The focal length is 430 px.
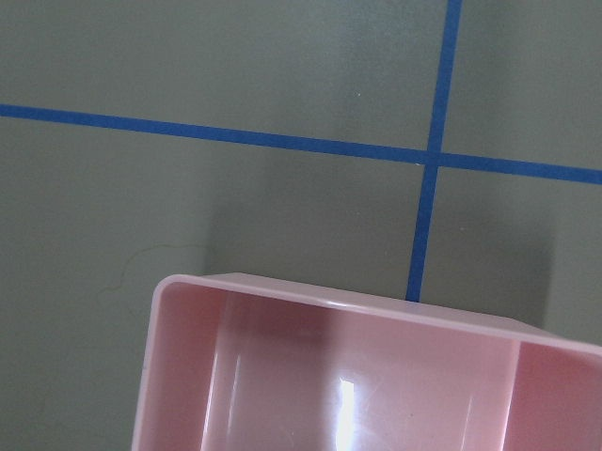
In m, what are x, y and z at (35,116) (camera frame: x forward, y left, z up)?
(0.363, 0.224, 0.090)

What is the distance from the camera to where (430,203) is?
0.32 meters

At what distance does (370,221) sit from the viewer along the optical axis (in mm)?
328

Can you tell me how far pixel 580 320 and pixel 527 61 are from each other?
19.0 centimetres

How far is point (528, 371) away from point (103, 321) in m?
0.32

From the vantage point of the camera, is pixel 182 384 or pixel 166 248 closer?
pixel 182 384

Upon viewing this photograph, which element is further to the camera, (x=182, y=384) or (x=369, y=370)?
(x=369, y=370)

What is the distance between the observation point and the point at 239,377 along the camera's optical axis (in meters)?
0.34

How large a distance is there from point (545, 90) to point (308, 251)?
0.678ft

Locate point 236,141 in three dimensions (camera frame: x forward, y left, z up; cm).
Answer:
(34.0, 5.1, 6.5)

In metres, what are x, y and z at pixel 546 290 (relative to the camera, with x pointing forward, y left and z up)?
(0.312, -0.175, -0.048)

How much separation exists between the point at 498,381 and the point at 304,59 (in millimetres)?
278

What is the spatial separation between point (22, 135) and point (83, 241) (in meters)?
0.10

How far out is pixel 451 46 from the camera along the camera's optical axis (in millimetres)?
320

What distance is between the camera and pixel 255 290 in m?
0.23

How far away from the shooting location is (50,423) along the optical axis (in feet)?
1.19

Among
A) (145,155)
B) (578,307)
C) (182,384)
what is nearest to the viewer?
(182,384)

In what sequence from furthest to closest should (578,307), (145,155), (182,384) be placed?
(145,155) > (578,307) > (182,384)

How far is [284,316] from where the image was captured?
33.3 cm

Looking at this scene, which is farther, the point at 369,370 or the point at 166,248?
the point at 166,248

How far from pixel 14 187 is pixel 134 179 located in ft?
0.36

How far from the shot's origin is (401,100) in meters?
0.33

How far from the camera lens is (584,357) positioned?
0.769 ft
